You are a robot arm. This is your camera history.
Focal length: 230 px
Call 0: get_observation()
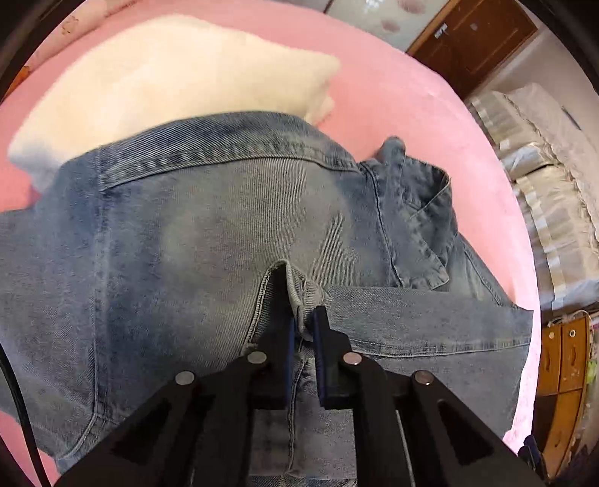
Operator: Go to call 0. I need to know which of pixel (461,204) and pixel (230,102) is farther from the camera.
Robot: Pixel (461,204).
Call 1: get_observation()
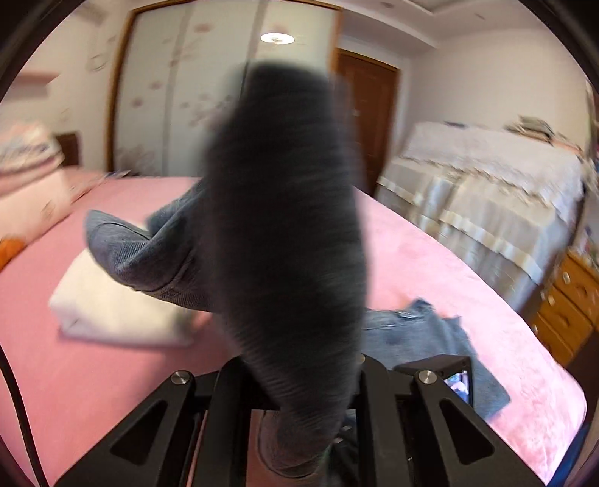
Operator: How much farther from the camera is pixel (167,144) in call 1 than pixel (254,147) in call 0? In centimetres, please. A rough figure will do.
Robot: 160 centimeters.
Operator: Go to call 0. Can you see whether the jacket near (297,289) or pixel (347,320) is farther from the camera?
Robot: Pixel (347,320).
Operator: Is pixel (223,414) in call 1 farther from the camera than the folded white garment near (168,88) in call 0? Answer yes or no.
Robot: No.
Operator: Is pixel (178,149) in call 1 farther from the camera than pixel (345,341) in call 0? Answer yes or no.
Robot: Yes.
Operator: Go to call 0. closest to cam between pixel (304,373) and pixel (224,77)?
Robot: Pixel (304,373).
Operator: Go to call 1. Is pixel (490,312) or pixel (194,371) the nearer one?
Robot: Pixel (194,371).
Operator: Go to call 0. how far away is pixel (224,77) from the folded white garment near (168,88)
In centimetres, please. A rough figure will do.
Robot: Approximately 5 centimeters.
